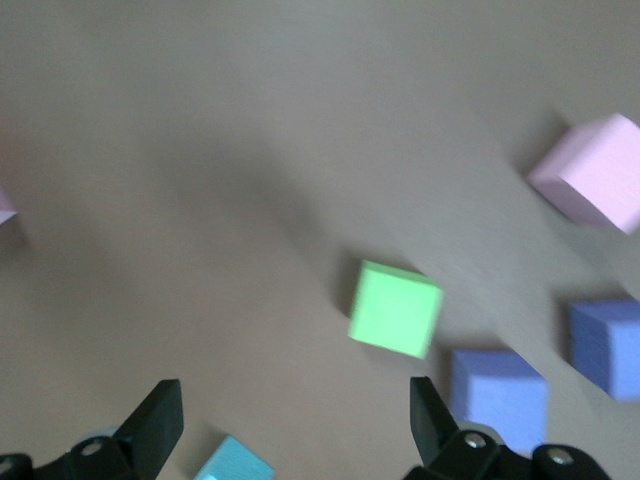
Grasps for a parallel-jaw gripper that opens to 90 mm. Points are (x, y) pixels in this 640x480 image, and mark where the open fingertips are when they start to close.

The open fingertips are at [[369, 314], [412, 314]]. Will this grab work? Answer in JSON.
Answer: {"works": false, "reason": "too_narrow"}

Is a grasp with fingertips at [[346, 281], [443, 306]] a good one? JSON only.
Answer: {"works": true}

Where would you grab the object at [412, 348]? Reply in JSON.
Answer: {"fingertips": [[344, 292], [438, 316]]}

